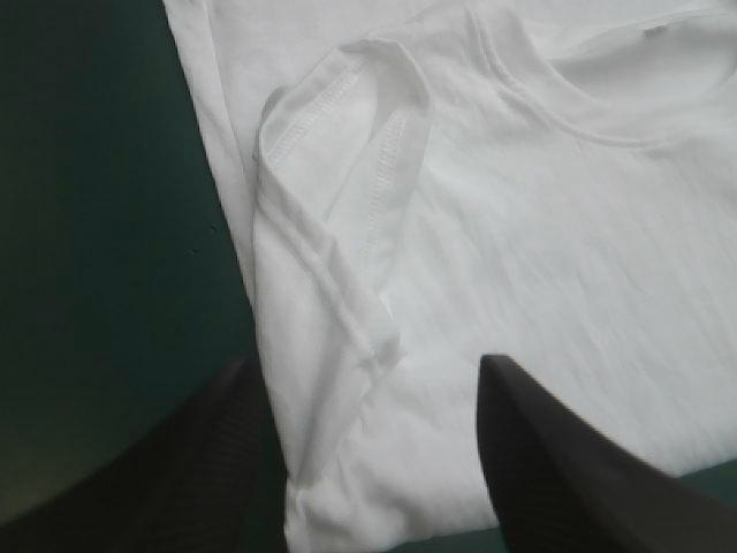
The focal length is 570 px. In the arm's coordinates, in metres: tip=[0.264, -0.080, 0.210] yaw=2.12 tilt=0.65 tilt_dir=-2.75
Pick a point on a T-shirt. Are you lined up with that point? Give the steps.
T-shirt: pixel (553, 230)
Spot straight below the gripper: (340, 404)
Gap right in the picture ≈ 0.113 m
Gap up in the picture ≈ 0.083 m
Picture right, in the arm's axes = (cos(yaw), sin(yaw)) = (cos(2.12), sin(2.12)) = (-0.522, 0.853)
Picture up, in the arm's axes = (-sin(yaw), cos(yaw)) = (-0.853, -0.522)
Move = gap right · picture right + gap up · picture up = 0.113 · (-0.522, 0.853) + 0.083 · (-0.853, -0.522) = (-0.130, 0.053) m
Target = tip + move = (0.264, -0.080) + (-0.130, 0.053) = (0.134, -0.027) m
Distance to move = √((-0.130)² + 0.053²) = 0.140 m
Lined up (within 0.02 m)? 0.140 ≥ 0.02, so no
